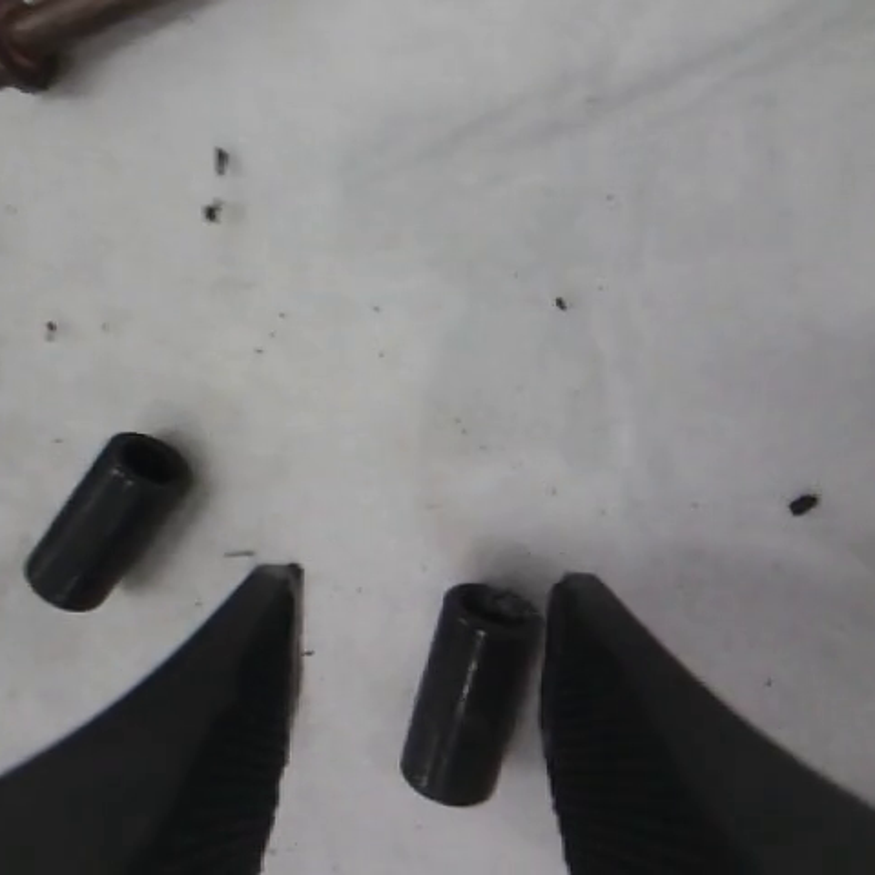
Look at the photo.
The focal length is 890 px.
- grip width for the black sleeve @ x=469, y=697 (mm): 17
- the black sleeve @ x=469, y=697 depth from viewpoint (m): 0.15
